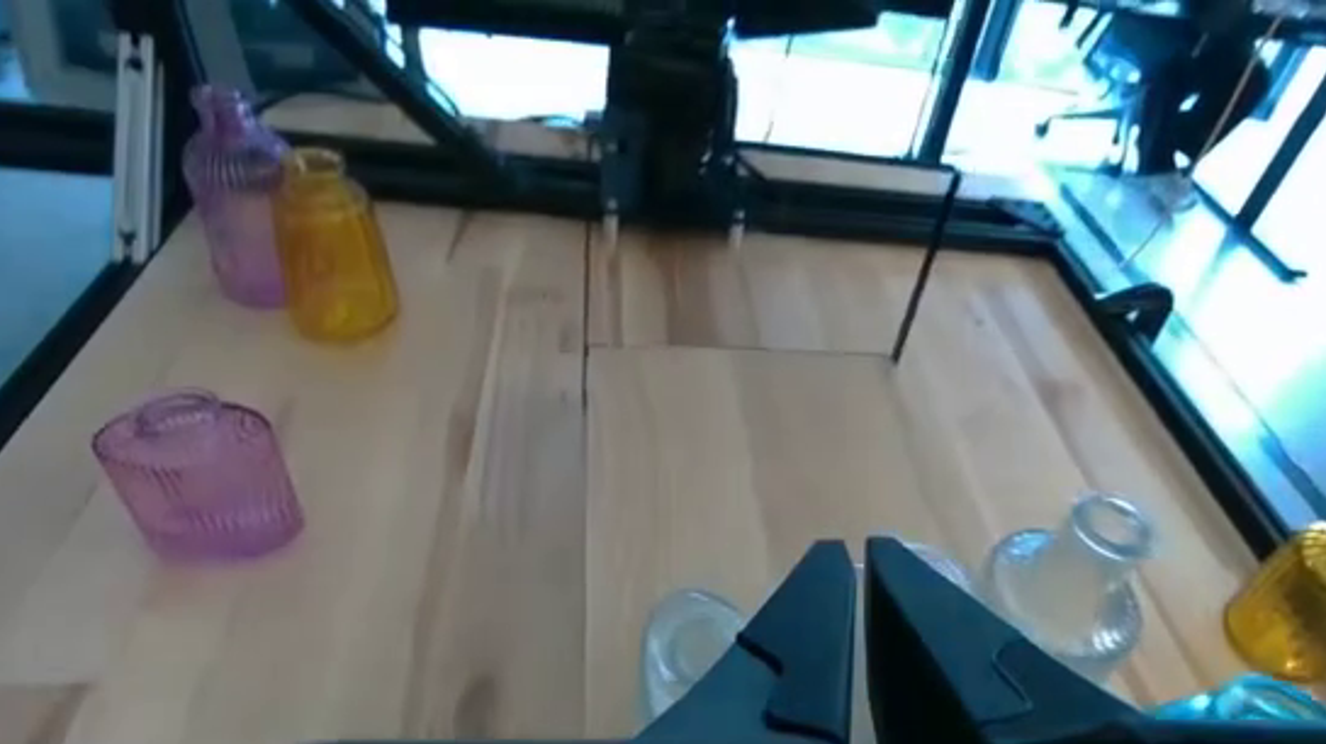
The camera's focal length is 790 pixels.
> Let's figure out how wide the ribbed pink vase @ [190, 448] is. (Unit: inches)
2.7 in
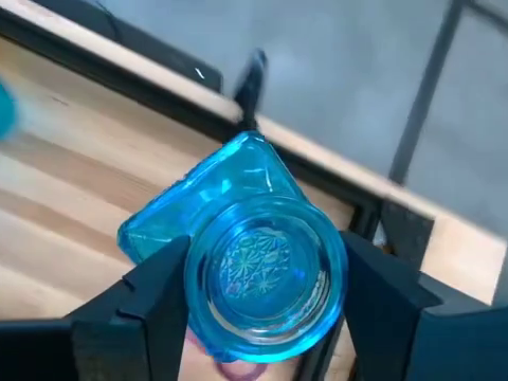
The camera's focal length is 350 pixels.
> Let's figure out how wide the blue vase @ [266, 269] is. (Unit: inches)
1.7 in
